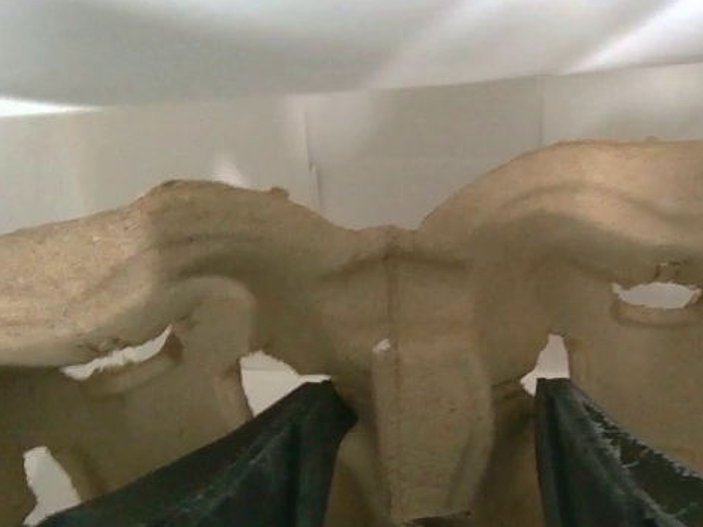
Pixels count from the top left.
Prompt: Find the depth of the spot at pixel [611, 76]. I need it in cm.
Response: It's 17.2 cm away.

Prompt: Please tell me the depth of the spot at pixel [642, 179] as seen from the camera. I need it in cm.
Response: About 10.9 cm from the camera.

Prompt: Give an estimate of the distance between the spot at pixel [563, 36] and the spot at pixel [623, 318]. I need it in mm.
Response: Estimated: 85 mm.

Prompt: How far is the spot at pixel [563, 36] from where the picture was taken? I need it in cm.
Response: About 17.0 cm.

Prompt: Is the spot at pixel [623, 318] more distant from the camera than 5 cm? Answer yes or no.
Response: yes

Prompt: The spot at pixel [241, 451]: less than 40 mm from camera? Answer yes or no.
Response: no

